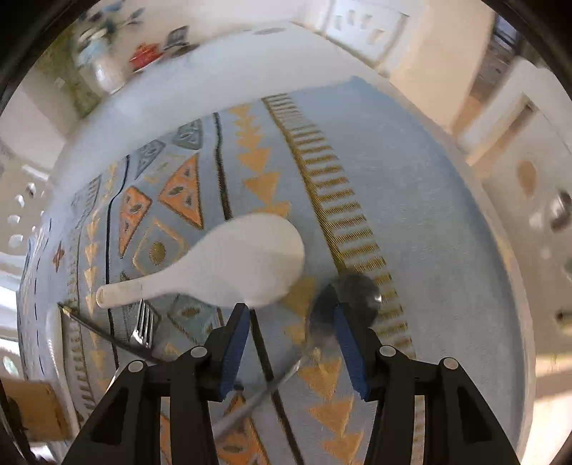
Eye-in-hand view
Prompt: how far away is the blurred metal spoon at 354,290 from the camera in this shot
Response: 12.6 centimetres

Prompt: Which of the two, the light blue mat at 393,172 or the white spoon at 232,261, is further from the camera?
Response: the light blue mat

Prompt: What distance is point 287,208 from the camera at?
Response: 15.8 centimetres

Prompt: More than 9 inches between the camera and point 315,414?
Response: no

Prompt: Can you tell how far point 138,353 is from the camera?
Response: 13.6 centimetres

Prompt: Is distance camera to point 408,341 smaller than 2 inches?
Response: no

